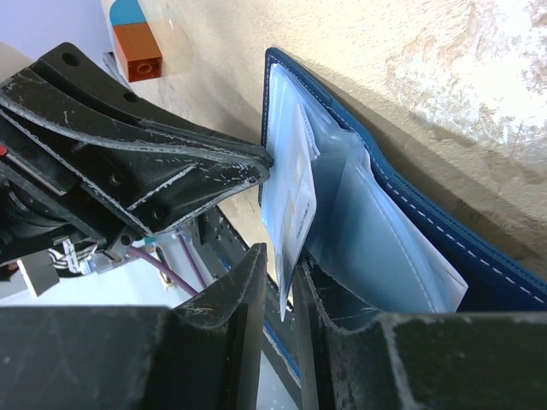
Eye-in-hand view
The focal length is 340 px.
Please tell me whether pixel (101, 131) or pixel (210, 277) is farther from the camera. Tell me briefly.
Answer:
I think pixel (210, 277).
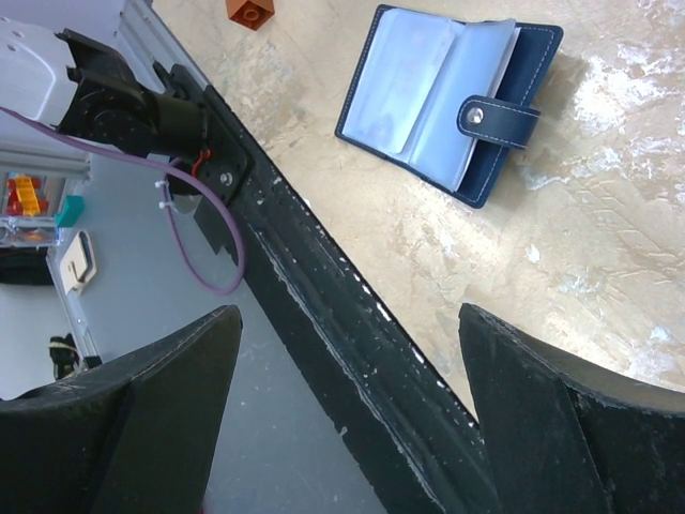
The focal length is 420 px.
Please tell me whether pixel (376, 433) or pixel (35, 141) is farther from the camera. Tell me briefly.
Answer:
I think pixel (35, 141).
